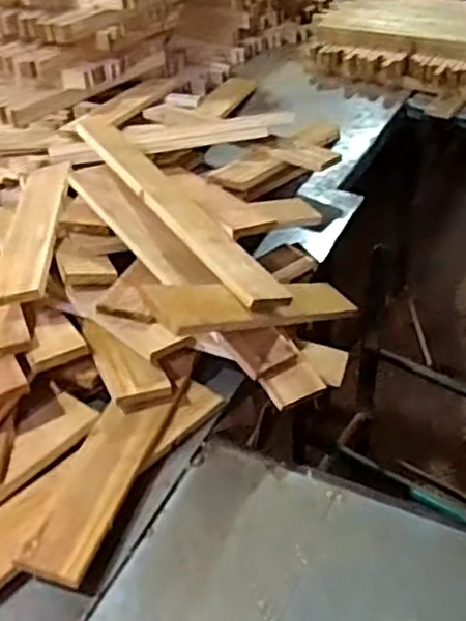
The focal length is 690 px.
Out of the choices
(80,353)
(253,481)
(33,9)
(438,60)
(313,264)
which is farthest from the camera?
(438,60)

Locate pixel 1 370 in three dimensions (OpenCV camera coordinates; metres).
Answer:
(-0.307, 0.079, 0.930)

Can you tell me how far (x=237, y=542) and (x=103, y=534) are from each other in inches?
6.22

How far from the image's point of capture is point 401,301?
7.291 feet

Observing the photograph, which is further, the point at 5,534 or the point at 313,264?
the point at 313,264

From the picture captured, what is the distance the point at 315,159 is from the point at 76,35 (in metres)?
0.673

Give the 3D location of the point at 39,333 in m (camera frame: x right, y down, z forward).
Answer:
(-0.276, 0.034, 1.003)

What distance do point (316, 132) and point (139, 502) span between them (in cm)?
108.2

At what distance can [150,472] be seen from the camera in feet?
3.007

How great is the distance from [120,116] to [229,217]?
56.9cm

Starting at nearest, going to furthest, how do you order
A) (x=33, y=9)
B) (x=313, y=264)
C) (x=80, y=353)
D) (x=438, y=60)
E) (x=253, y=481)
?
(x=253, y=481) → (x=80, y=353) → (x=313, y=264) → (x=33, y=9) → (x=438, y=60)

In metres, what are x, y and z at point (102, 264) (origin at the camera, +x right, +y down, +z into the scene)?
(-0.204, -0.072, 1.094)

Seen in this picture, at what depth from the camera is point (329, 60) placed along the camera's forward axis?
1995 mm

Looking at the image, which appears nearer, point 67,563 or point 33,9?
point 67,563

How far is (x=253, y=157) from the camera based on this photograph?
1443mm

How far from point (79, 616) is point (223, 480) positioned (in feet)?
0.766

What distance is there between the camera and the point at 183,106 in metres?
1.782

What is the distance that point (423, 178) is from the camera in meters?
2.210

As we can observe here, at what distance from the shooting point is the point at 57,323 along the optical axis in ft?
3.352

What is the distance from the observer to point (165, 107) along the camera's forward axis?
1744 mm

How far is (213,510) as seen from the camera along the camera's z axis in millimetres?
856

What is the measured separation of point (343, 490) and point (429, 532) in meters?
0.116

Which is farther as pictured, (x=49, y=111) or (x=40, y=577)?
(x=49, y=111)
